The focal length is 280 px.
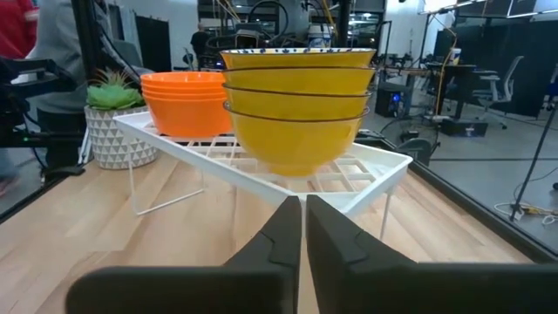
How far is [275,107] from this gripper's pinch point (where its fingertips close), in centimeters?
8.7

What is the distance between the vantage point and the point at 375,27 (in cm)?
488.8

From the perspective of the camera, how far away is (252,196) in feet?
1.65

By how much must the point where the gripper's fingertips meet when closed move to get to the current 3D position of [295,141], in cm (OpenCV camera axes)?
(0.2, -3.0, 7.6)

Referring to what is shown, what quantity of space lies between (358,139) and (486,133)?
455.2 centimetres

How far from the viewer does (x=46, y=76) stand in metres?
0.82

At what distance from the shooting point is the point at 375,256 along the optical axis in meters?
0.06

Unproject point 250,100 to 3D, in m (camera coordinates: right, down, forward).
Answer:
(-0.017, -0.038, 0.184)

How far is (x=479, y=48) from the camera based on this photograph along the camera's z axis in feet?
14.38

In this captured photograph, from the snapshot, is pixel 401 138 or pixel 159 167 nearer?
pixel 159 167

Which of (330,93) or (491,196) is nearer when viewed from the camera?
(330,93)

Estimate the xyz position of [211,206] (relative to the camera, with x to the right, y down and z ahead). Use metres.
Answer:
(-0.107, 0.078, 0.467)

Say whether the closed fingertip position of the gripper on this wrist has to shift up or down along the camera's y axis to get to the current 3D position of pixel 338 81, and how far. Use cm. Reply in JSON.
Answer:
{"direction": "up", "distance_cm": 6.6}

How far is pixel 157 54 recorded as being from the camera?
341.6 cm

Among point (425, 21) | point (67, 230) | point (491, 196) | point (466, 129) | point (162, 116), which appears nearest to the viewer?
point (162, 116)

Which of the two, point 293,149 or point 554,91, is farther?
point 554,91

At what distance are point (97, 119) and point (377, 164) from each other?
1.755 feet

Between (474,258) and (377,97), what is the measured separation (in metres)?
5.04

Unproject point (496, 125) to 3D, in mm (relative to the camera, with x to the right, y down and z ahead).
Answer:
(3729, -569, 4737)

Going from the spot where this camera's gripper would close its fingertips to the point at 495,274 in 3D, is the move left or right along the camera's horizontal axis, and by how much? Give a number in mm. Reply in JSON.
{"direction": "right", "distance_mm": 17}

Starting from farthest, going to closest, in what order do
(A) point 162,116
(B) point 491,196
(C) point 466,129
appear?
(C) point 466,129 > (B) point 491,196 > (A) point 162,116

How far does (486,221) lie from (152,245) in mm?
494

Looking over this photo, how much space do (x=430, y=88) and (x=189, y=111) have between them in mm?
5025

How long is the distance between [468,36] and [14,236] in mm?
5647

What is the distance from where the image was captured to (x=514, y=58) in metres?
4.21

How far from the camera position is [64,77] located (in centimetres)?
88.5

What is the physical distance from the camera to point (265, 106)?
18.1 cm
